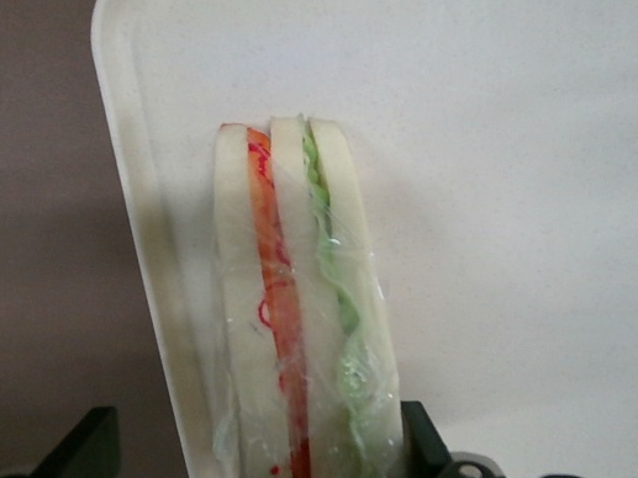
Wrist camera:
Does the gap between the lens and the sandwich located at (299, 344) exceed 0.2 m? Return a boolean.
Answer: False
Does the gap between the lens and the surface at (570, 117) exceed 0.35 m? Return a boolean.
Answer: False
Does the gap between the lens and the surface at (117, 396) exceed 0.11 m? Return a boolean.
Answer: True
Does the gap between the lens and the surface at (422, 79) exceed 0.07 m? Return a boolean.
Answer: True
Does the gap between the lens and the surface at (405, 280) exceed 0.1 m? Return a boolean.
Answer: True
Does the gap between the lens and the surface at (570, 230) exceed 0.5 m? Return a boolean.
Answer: False
